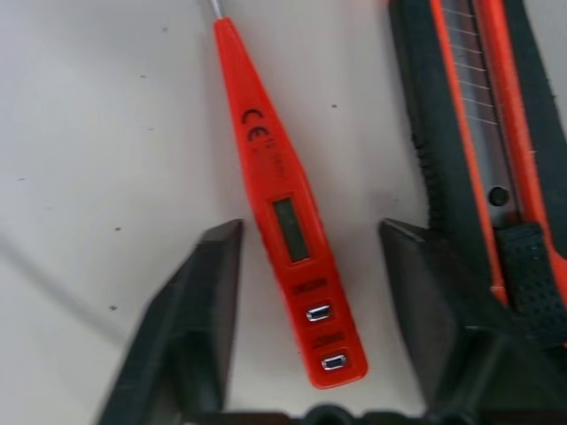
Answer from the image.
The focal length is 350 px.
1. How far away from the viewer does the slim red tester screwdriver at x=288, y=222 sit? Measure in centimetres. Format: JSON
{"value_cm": 8.9}
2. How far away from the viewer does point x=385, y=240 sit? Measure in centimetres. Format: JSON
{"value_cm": 9.5}
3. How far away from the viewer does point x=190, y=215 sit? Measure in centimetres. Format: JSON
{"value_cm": 9.8}
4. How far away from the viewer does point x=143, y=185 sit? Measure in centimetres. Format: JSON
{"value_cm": 9.8}
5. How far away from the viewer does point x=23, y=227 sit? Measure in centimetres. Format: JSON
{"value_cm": 10.0}
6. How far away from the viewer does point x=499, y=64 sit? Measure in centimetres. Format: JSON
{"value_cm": 8.5}
